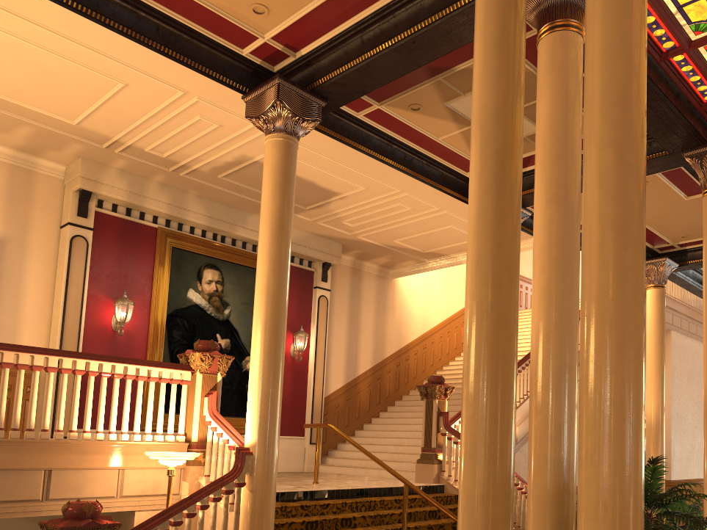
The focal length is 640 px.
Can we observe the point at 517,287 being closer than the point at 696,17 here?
Yes

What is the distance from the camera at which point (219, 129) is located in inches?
365

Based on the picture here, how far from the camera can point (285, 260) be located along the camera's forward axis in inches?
272

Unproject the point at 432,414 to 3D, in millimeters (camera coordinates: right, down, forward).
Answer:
(1313, 2417, 10142)

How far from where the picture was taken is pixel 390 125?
338 inches

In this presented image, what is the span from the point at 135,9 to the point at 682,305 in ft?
56.6

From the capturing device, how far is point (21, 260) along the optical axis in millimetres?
10114

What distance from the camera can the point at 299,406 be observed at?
12799mm

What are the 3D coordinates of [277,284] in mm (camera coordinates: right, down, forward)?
(-791, 212, 6787)

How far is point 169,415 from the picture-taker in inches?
282

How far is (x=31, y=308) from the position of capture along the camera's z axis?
1005 centimetres

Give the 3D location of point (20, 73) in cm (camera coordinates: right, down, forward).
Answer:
(-388, -216, 826)

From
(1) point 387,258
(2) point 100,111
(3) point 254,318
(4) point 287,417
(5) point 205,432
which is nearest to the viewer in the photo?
(3) point 254,318

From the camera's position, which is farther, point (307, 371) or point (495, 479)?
point (307, 371)

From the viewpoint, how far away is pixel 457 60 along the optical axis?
7.17 meters

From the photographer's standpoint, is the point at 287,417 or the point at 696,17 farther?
the point at 287,417

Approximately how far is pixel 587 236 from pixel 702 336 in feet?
62.7

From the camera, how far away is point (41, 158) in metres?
10.6

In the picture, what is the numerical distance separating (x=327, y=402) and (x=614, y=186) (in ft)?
35.3

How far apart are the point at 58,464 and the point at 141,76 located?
4.52 m

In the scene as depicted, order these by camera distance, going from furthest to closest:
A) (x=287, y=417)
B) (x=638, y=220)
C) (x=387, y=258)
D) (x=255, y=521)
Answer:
(x=387, y=258) > (x=287, y=417) > (x=255, y=521) > (x=638, y=220)

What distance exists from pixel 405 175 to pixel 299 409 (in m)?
5.28

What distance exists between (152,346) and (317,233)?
13.3ft
